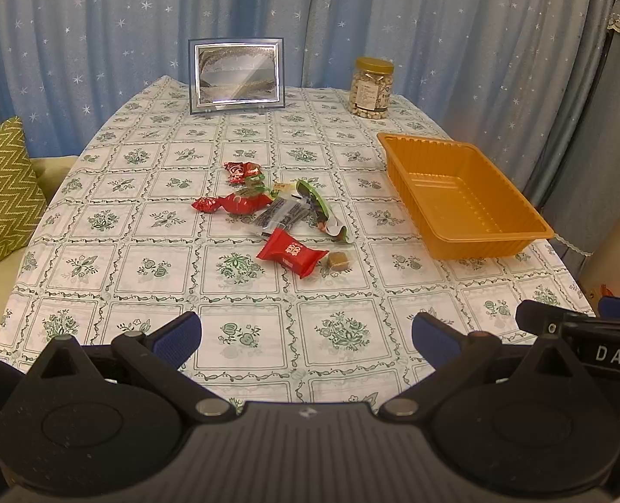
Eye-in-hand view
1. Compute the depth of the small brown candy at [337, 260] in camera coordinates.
approximately 0.368 meters
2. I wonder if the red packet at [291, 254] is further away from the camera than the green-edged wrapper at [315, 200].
nope
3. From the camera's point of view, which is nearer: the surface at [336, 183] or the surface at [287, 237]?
the surface at [287, 237]
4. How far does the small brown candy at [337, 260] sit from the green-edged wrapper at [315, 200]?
approximately 0.093 meters
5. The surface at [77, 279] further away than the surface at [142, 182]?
nope
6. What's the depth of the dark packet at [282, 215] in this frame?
approximately 0.396 meters
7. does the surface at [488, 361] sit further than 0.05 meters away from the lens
yep
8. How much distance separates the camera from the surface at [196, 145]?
approximately 0.537 meters
